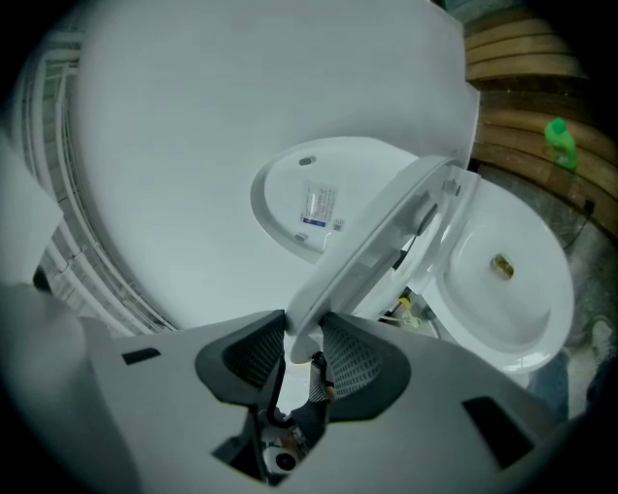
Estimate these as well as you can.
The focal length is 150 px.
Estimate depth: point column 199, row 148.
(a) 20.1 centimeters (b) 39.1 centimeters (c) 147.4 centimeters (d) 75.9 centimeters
(b)
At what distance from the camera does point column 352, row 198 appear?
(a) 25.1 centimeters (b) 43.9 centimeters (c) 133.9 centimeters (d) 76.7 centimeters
(b)
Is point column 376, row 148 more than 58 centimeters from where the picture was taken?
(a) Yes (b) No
(b)
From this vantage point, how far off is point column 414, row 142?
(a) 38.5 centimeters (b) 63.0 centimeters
(a)
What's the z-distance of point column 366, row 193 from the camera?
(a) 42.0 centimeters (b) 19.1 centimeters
(a)
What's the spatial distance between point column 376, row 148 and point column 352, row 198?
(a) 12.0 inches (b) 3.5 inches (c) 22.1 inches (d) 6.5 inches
(d)
